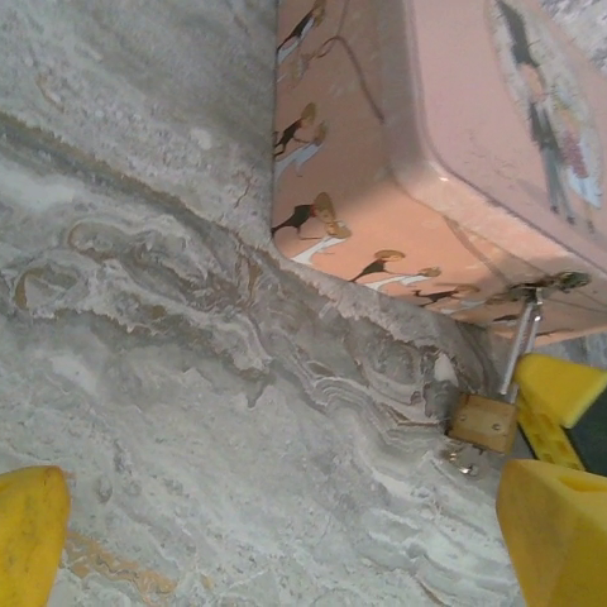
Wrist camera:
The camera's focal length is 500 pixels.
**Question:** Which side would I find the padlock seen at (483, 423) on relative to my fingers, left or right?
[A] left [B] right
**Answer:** [B] right

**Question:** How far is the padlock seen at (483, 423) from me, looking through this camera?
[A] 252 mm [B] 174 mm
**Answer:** [A] 252 mm

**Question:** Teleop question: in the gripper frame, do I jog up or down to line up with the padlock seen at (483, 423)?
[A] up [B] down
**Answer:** [B] down

